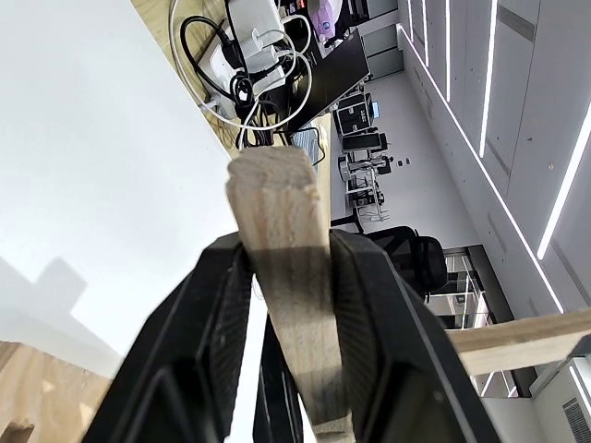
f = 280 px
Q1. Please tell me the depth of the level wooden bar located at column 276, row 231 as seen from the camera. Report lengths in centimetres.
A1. 7.6

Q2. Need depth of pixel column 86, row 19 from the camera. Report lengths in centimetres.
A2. 24.5

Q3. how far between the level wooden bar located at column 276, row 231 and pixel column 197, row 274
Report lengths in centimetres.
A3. 2.3

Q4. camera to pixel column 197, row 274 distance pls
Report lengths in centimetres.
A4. 6.8

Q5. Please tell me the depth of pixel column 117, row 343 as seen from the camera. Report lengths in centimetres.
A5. 22.4

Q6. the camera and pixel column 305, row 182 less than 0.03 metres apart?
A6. no

